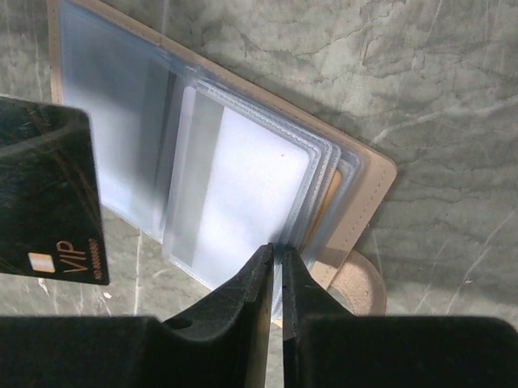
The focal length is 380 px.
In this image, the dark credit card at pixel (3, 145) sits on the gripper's left.
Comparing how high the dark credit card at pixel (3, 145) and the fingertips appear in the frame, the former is higher.
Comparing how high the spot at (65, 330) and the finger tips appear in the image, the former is lower.
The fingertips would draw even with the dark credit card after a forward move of 0.3 inches.
